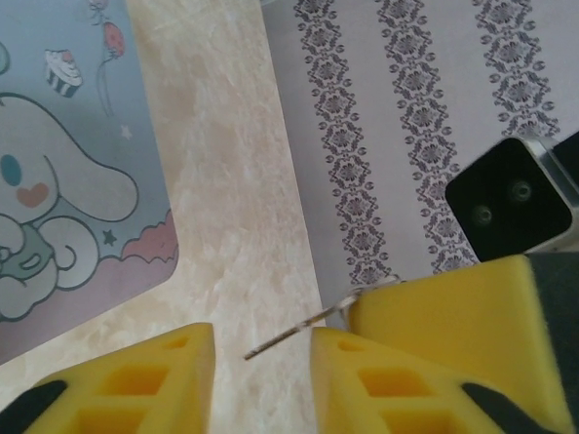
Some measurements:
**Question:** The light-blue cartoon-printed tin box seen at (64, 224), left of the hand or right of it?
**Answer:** left

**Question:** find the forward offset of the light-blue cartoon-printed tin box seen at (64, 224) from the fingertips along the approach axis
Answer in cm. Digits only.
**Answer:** 2.8

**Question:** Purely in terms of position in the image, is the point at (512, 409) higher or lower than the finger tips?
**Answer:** lower

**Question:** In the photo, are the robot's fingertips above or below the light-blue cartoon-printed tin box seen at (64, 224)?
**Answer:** below

